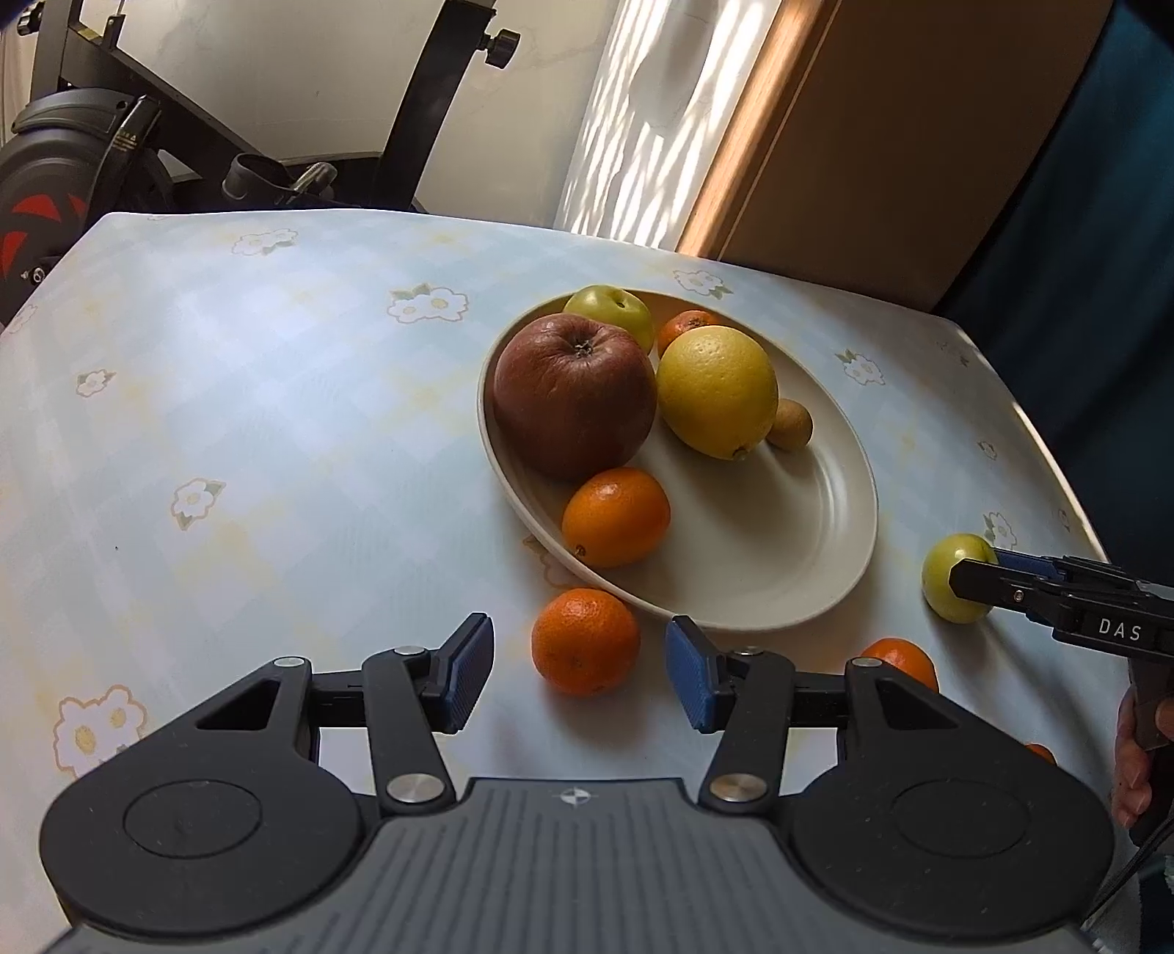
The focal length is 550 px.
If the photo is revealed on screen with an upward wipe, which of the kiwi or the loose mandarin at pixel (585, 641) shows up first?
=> the loose mandarin
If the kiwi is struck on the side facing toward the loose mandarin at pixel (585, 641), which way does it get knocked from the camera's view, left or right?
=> right
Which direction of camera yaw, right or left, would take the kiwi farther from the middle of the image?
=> left
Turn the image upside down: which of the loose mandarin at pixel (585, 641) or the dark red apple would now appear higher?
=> the loose mandarin
